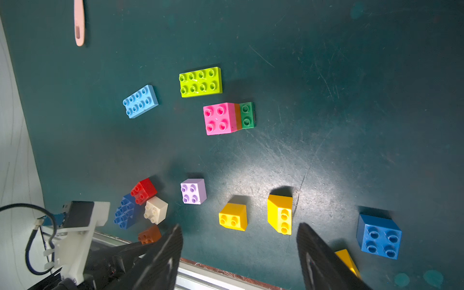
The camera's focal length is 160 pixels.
Relative to the lilac brick at (192, 186), the yellow brick at (232, 214) is, in the camera's directions, 6 centimeters to the right, 3 centimeters down and 2 centimeters back.
Sliding the yellow brick at (232, 214) over to the pink brick at (220, 116) would move it in the image in this vertical direction: up.
